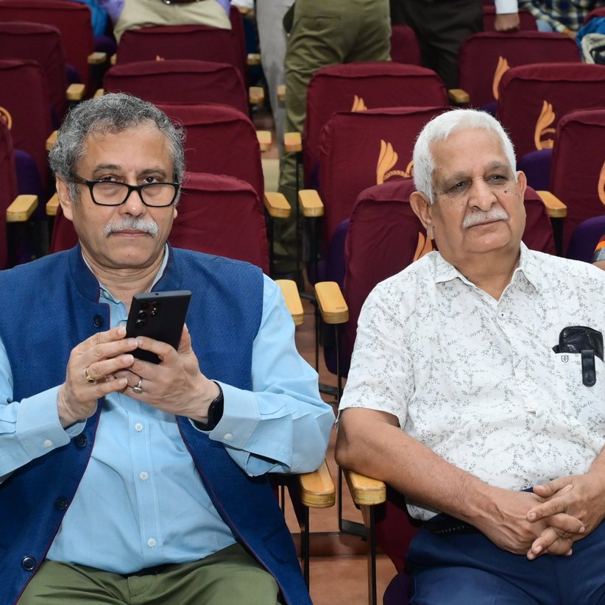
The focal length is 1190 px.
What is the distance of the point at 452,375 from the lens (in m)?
2.20

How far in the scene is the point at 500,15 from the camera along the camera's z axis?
17.5ft

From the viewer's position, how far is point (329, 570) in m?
2.89

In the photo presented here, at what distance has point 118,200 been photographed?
2.06 m

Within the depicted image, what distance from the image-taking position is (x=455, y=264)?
2.31 meters

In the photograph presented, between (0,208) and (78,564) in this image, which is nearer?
(78,564)

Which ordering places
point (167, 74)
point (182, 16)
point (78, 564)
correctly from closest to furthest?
1. point (78, 564)
2. point (167, 74)
3. point (182, 16)

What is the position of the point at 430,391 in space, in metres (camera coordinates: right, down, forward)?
(0.24, 0.16, 2.21)

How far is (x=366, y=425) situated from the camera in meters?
2.12

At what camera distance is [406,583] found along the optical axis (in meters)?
2.17

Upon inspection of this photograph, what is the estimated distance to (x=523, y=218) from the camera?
7.49 ft

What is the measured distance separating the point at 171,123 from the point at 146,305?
51cm

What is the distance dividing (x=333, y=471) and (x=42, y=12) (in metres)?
3.32

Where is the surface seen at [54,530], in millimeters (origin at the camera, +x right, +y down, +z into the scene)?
(-414, 379, 1974)

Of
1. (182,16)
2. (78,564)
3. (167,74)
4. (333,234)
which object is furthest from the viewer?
(182,16)

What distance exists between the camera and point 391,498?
2.24 metres

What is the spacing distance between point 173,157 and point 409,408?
633mm

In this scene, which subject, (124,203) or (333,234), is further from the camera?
(333,234)

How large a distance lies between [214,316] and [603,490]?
744 millimetres

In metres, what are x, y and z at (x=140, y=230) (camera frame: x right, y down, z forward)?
(-0.28, -0.12, 2.04)

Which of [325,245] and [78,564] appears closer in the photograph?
[78,564]

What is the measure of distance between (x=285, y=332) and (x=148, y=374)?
0.36 meters

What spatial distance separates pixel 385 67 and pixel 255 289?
2185mm
